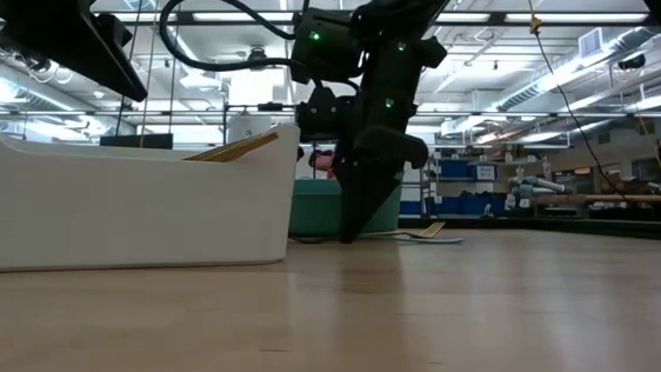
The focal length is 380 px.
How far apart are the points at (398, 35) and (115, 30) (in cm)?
27.2
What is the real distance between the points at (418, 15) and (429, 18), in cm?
1.2
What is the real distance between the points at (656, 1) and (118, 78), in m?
0.529
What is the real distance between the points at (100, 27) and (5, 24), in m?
0.085
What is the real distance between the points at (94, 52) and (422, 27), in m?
0.295
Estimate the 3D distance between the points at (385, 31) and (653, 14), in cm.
28.4
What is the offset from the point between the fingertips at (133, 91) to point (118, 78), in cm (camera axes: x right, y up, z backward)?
-0.2, 0.5, 2.2
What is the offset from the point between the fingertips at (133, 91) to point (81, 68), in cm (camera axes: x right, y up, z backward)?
-2.4, 1.0, 2.9
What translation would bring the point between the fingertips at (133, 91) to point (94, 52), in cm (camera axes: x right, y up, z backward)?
-1.5, 2.2, 2.9
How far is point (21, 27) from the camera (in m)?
0.253
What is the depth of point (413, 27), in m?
0.379
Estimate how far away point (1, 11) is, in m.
0.271
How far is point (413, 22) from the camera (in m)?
0.379
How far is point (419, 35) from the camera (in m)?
0.399
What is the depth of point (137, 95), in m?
0.317
